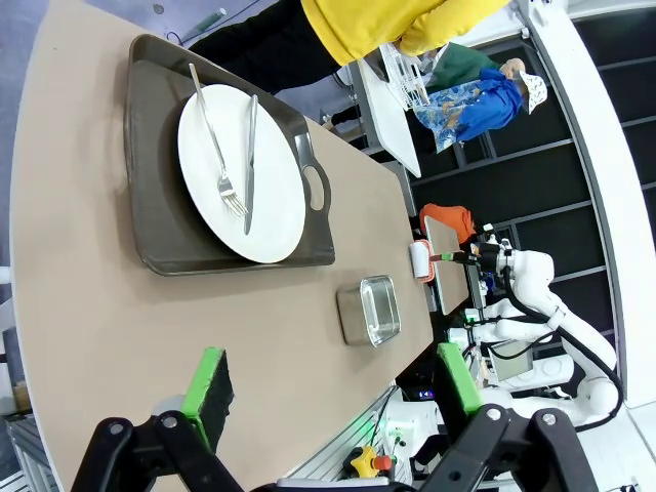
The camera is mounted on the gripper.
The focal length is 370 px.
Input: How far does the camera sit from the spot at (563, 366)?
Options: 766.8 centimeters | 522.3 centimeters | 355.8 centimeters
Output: 355.8 centimeters
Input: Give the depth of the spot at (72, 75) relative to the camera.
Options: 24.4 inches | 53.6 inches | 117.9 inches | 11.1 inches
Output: 11.1 inches
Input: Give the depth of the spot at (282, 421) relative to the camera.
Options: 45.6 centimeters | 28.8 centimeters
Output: 45.6 centimeters
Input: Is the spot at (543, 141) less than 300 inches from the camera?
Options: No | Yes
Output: Yes
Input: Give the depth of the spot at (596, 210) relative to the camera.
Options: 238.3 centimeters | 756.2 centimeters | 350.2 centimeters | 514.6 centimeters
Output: 350.2 centimeters
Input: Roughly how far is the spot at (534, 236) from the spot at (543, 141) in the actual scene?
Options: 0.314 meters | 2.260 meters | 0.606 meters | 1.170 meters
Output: 1.170 meters
